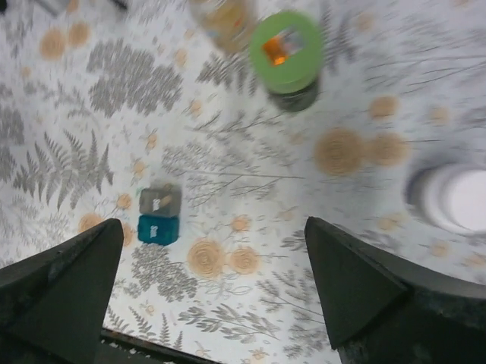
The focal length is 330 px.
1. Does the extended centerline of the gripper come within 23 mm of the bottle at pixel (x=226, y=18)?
Yes.
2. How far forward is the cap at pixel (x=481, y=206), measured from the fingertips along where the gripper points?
Around 39 mm.
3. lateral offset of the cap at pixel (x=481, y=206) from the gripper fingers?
167 mm to the right.
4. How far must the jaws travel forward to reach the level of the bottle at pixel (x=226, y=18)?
Around 201 mm.
